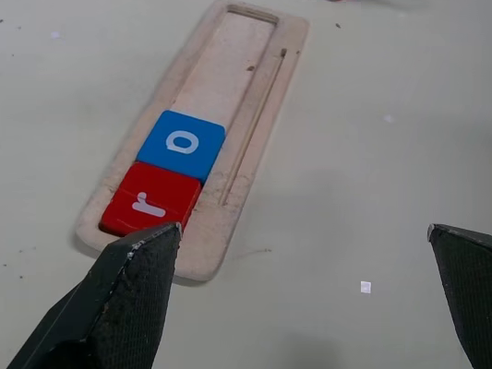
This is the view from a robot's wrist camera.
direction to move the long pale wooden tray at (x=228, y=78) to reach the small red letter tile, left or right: left
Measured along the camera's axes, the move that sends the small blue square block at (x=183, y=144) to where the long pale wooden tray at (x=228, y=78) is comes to 0.017 m to the right, 0.040 m up and 0.028 m forward.
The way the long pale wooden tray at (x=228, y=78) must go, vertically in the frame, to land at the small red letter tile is down.
